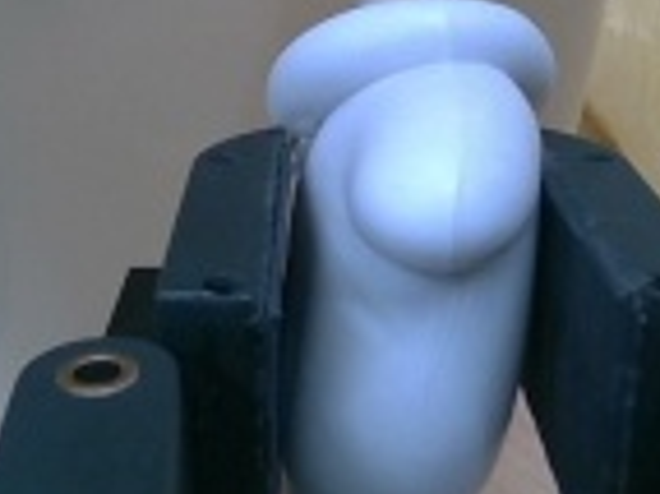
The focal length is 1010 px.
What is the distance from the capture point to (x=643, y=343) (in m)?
0.076

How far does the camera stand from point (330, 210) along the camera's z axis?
9.0 cm

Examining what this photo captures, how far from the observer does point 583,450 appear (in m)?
0.084

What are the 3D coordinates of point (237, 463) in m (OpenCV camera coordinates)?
(-0.007, 0.016, 0.078)

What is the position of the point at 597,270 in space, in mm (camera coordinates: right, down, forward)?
(21, 2, 80)

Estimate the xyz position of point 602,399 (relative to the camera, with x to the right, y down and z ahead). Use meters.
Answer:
(0.021, 0.012, 0.080)

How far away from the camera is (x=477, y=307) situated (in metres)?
0.087

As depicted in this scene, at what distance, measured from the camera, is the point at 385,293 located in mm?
86

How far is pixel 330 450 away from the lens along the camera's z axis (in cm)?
8.7

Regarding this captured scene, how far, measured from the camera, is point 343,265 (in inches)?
3.45

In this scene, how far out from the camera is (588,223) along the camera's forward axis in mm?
86

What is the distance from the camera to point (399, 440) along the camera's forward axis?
86mm
